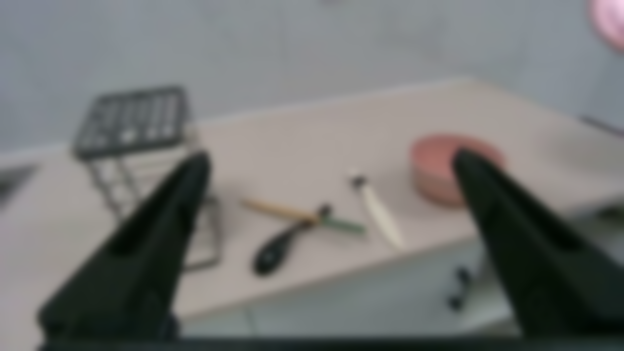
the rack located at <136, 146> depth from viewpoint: 342 mm
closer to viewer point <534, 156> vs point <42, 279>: point <42, 279>
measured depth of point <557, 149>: 650 mm
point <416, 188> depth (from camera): 566 mm
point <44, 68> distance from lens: 712 mm
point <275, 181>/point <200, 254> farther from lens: point <275, 181>
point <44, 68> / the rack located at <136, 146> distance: 592 mm
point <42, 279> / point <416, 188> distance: 594 mm
